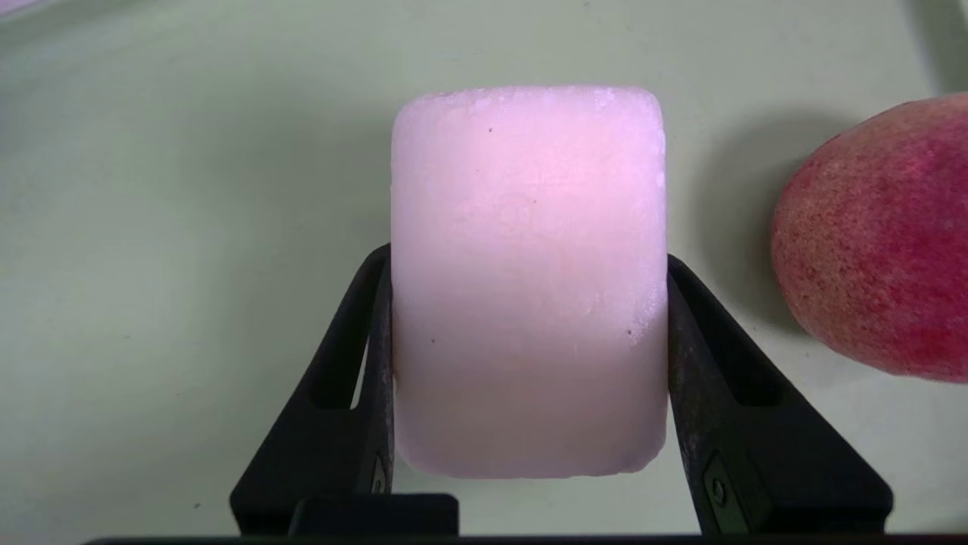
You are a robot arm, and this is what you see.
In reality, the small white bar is 6.2 centimetres wide.
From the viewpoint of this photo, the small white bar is 10.6 centimetres away.
